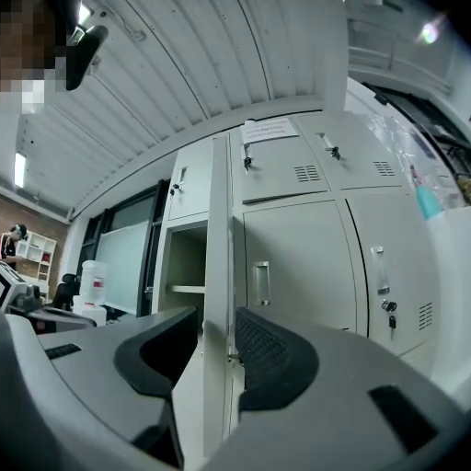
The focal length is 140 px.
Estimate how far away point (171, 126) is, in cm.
141.7
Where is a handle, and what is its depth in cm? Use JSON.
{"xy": [261, 267], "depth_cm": 33.9}
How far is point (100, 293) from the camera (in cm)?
115.8
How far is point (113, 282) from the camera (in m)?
1.79
